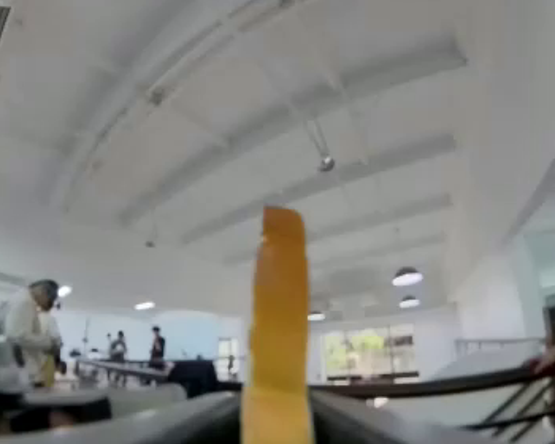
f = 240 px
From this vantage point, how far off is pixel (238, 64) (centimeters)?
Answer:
203.6 cm from the camera.
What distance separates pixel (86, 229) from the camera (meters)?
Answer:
The depth is 3.921 m.
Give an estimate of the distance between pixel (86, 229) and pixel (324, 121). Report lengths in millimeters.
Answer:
Best guess: 4521 mm.
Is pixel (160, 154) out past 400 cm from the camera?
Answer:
nope
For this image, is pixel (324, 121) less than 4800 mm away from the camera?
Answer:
yep
